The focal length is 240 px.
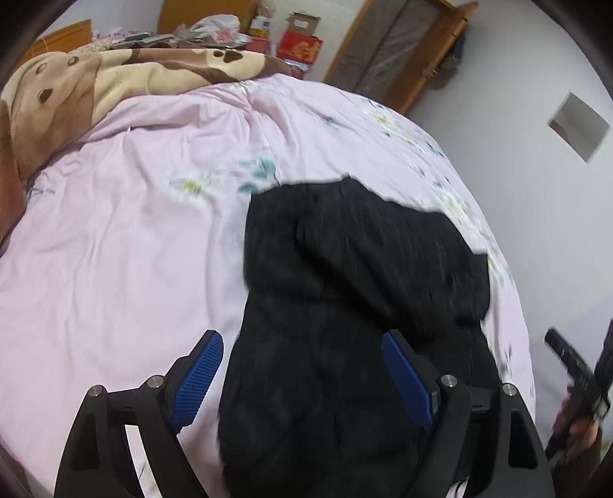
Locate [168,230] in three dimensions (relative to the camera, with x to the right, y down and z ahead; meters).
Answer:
(-0.190, -0.050, 0.288)

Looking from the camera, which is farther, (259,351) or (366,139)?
(366,139)

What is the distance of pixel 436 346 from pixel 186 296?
357mm

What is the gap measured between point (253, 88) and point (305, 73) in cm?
189.0

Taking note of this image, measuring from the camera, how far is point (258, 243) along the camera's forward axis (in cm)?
28.3

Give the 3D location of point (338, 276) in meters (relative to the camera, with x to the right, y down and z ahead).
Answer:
(0.038, 0.011, 0.279)

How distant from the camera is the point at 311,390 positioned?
0.221 meters

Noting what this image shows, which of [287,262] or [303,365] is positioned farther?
[287,262]

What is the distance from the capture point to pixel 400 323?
0.273 m

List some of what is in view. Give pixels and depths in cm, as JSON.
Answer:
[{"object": "large black padded garment", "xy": [356, 291], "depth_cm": 27.5}, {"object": "pink floral bedspread", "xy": [127, 245], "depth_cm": 25.6}]

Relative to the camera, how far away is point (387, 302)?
27.3 cm

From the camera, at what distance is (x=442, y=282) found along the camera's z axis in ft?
1.010

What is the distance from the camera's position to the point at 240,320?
267 millimetres

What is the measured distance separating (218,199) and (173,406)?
31.7 cm

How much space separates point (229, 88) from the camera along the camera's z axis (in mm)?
516

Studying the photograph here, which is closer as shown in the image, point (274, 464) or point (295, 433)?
point (274, 464)

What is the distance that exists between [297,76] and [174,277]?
7.665ft

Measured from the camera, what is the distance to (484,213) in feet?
3.900
